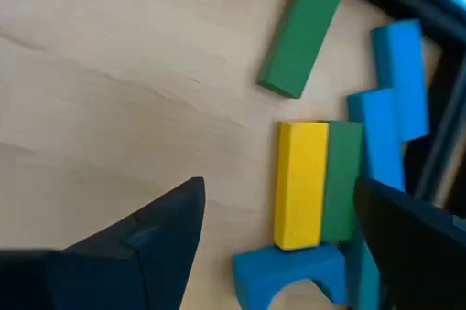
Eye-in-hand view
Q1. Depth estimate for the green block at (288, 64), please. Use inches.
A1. 6.6 in

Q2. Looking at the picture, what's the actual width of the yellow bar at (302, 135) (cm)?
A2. 2.8 cm

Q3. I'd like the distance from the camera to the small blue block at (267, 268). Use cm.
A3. 17.2 cm

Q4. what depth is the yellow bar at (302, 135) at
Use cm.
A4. 17.2 cm

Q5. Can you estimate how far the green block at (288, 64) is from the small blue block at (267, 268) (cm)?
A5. 11.8 cm

